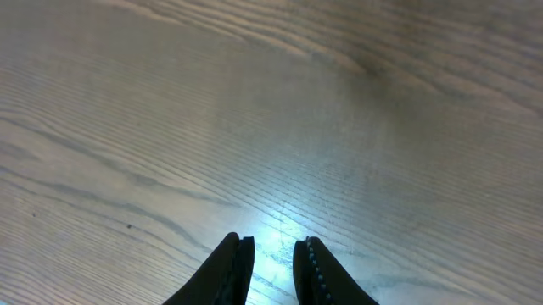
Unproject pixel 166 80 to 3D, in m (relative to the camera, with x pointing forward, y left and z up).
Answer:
(0.332, 0.129, 0.088)

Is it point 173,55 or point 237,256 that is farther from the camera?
point 173,55

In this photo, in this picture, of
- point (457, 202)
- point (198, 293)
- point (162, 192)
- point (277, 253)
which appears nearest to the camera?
point (198, 293)

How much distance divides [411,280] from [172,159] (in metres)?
0.297

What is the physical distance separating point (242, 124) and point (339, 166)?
11.7 cm

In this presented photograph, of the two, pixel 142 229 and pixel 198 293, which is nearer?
pixel 198 293

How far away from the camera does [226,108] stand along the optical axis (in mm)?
317

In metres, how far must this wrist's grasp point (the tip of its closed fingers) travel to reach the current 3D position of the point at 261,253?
0.235

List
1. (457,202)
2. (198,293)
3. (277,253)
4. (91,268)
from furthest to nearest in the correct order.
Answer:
(91,268) → (277,253) → (457,202) → (198,293)

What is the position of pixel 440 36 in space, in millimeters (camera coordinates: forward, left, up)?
(268, -164, 115)

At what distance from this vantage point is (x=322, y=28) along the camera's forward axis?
0.955 feet

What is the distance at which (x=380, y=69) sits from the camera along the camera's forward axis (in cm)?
28.0

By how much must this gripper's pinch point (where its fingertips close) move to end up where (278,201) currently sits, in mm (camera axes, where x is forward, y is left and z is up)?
(213, -7, -20)

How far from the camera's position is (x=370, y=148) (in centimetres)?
28.5

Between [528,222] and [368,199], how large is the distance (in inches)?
5.72

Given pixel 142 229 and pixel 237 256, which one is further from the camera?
pixel 142 229

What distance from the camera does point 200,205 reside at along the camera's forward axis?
1.078 ft

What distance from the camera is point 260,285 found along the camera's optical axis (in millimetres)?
317

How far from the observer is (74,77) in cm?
36.1

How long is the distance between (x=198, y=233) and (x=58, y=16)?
0.341 metres

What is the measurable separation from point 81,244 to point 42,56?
26.1 centimetres

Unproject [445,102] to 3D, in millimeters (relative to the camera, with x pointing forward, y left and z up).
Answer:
(269, -169, 50)

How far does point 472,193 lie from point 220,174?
0.861 ft

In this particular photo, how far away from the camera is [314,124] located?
29.7 cm

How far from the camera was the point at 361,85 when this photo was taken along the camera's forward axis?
0.285 meters

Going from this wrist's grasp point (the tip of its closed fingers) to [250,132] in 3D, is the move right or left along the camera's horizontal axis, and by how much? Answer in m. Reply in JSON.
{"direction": "left", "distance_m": 0.025}

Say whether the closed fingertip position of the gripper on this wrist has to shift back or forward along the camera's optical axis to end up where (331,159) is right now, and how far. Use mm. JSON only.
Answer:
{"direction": "forward", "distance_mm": 199}
